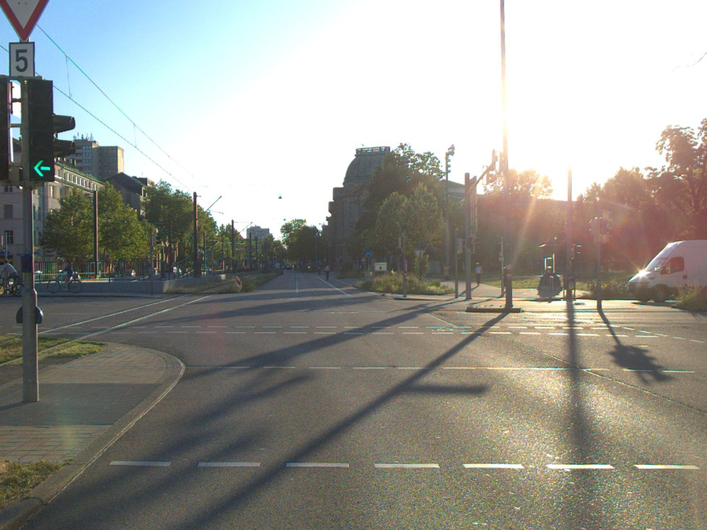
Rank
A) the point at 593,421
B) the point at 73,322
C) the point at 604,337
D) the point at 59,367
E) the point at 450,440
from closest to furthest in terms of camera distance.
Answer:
the point at 450,440 → the point at 593,421 → the point at 59,367 → the point at 604,337 → the point at 73,322

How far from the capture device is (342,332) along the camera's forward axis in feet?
59.2

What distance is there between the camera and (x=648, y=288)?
3537 centimetres

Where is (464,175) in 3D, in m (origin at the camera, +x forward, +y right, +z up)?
(40.61, 5.90, 4.52)

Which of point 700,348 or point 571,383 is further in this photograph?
point 700,348

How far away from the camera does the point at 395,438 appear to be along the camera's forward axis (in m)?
6.92

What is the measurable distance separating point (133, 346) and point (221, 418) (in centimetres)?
739

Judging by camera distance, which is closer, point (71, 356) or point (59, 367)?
point (59, 367)

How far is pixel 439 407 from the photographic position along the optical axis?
8571 mm

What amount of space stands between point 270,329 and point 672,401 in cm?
1156

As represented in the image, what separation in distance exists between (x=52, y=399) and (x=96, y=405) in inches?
28.7

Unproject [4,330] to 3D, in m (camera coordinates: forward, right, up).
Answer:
(18.81, -8.79, -1.56)

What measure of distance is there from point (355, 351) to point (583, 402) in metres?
5.69

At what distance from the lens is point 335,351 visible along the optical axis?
1394 centimetres

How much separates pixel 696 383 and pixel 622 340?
6.52m

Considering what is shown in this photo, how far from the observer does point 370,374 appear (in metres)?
11.0

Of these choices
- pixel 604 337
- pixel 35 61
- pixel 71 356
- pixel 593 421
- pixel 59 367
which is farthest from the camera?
pixel 604 337

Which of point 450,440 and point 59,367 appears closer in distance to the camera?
point 450,440

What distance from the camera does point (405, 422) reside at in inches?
300

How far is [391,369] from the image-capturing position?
1167 centimetres

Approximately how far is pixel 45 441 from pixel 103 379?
12.4 ft

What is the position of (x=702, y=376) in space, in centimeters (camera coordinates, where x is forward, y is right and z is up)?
(1148, 516, -157)

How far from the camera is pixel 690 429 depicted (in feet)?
24.8
